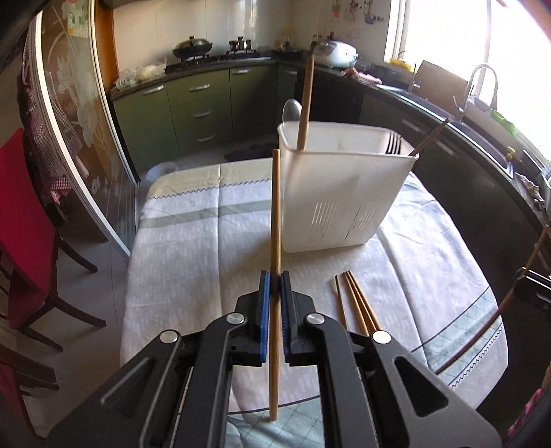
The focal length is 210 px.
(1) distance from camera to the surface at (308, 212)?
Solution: Approximately 22.0 cm.
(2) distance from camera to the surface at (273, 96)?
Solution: Approximately 153.0 cm.
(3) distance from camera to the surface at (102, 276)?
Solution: Approximately 94.5 cm.
